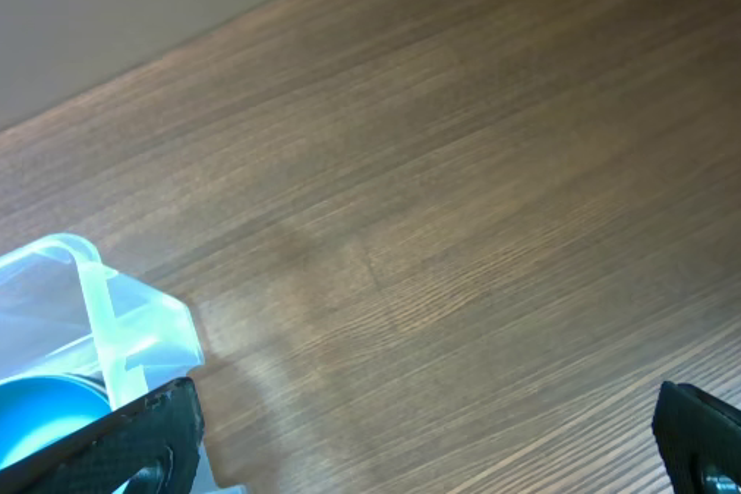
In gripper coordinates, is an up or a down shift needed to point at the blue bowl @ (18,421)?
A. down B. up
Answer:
A
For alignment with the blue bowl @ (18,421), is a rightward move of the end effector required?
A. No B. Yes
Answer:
A
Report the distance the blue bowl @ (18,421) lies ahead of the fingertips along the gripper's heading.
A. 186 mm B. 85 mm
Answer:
A
